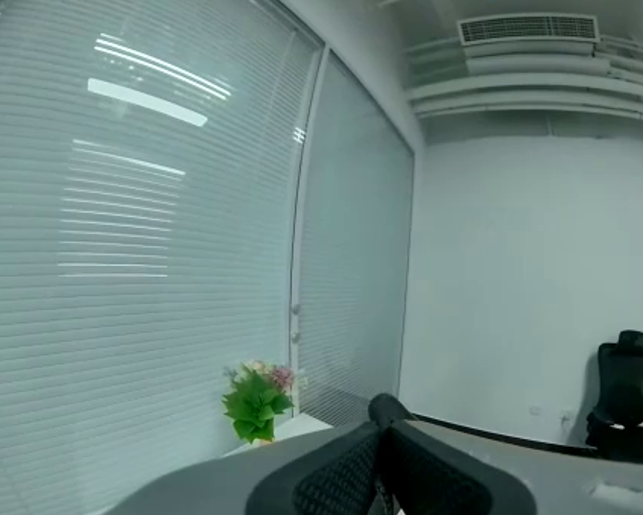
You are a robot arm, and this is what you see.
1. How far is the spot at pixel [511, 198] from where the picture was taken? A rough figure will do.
139cm.
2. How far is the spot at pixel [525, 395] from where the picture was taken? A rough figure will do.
108cm.
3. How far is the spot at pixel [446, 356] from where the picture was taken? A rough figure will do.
152cm.
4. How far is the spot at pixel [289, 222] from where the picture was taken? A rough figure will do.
87cm.
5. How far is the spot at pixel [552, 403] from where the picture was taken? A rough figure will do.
93cm.
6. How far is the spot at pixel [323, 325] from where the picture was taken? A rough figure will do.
98cm.
